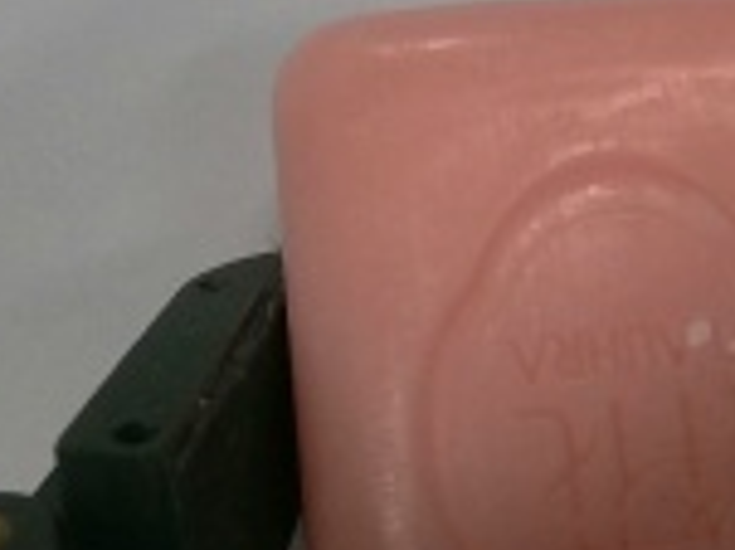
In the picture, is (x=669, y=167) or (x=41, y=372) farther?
(x=41, y=372)

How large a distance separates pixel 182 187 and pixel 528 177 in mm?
49

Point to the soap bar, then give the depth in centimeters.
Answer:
(630, 416), 7.6 centimeters

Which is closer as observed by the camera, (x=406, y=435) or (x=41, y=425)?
(x=406, y=435)

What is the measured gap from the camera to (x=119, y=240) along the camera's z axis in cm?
11.6

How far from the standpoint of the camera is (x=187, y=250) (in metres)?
0.115

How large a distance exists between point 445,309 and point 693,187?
0.021m

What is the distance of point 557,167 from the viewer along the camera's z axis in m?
0.079

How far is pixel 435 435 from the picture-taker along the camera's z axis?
0.077 m

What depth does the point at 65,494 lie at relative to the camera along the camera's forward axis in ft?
0.232

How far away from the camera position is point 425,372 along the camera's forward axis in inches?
3.06

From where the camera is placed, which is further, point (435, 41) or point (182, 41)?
point (182, 41)

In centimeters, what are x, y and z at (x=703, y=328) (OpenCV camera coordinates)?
(2.5, 0.4, 7.7)

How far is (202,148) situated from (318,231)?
0.039 metres

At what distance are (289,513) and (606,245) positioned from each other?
3.3 centimetres

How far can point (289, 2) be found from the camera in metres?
0.120

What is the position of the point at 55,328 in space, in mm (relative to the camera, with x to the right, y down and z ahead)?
(-32, 6, 114)

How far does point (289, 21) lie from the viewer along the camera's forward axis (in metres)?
0.119
